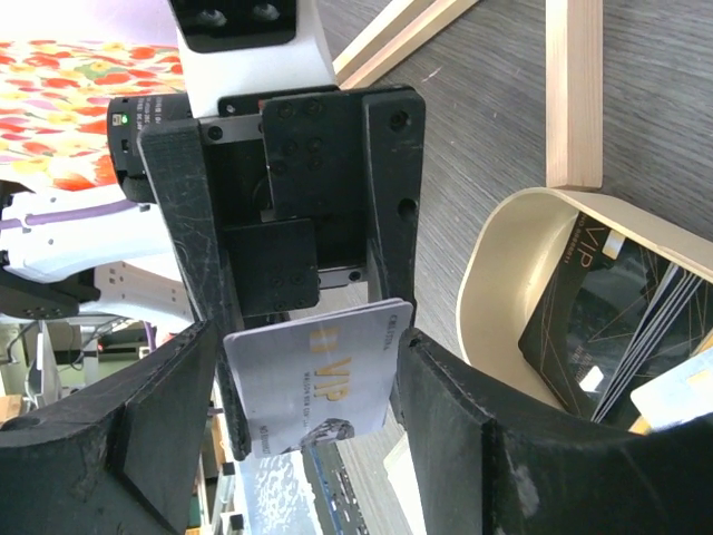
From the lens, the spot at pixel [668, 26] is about 8.2 in away.
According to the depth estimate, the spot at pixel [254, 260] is 7.0 in from the camera.
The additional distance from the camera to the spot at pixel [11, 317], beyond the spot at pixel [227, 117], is 9.6 in.
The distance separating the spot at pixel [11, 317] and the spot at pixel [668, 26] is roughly 19.9 in.
